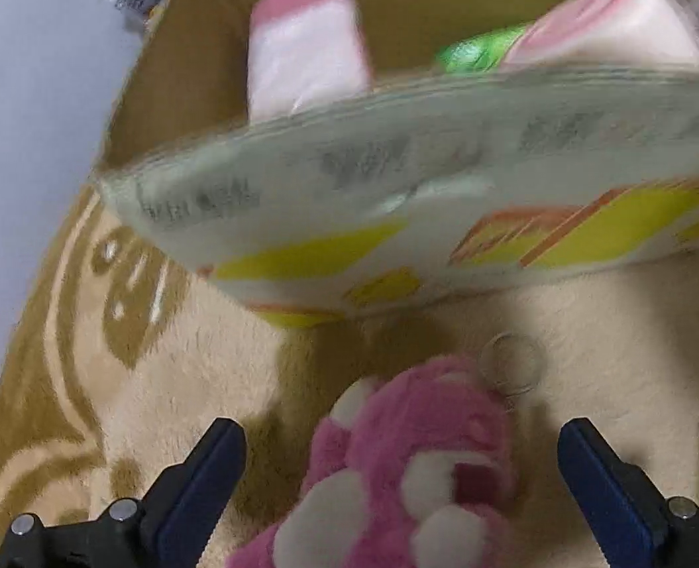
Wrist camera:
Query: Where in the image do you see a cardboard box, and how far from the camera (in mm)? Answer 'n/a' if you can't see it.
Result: (475, 221), 101 mm
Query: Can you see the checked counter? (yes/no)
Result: No
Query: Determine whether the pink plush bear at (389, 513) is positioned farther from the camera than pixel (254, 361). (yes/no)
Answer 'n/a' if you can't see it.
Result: No
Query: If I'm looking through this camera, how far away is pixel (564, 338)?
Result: Close to 139 mm.
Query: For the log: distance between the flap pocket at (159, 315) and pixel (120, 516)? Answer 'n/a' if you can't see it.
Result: n/a
